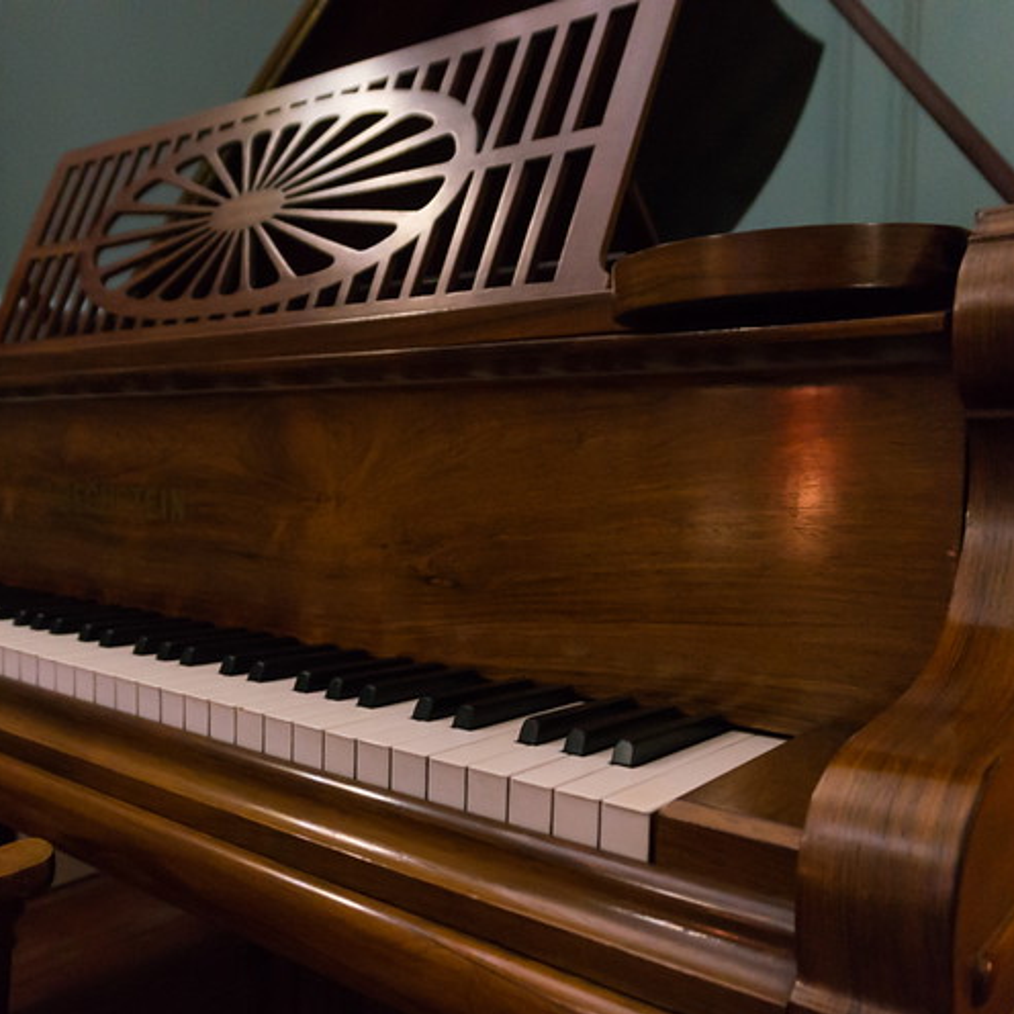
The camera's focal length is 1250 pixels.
Q: From the viewpoint of this shot, is the black piano key at <510, 706> under 200 centimeters away?
A: Yep.
Q: From the camera, how far is the spot at <569, 914> (centimeters)?
A: 68.4 centimeters.
Q: Relative to the spot at <522, 865>, how far back does the piano keyboard at <285, 700> sit (centimeters)?
A: 19.7 centimeters.
Q: distance from the piano keyboard at <285, 700> to the black piano key at <510, 706> (centimeters)?
A: 16.7 centimeters.
Q: Could you figure out which of the spot at <311, 755> and the spot at <469, 526> is farther away?
A: The spot at <469, 526>.
